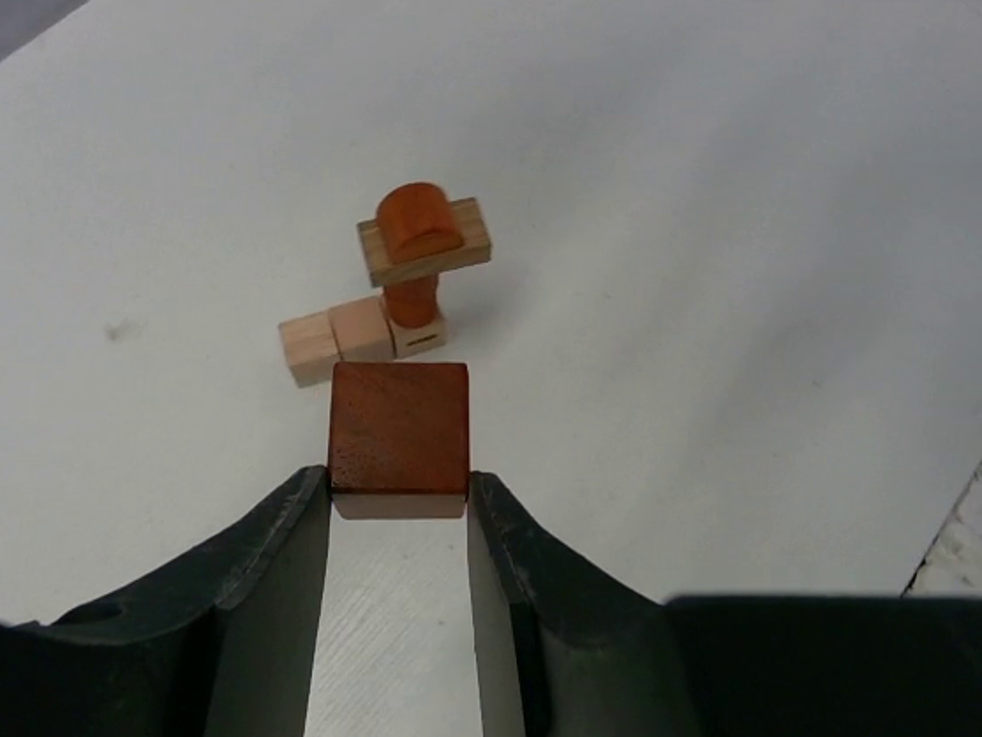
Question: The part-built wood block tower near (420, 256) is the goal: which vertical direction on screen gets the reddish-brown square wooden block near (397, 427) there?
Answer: up

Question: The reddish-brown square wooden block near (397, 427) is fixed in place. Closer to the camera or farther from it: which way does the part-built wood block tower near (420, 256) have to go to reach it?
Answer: closer

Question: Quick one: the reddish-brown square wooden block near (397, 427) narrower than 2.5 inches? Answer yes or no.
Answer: yes

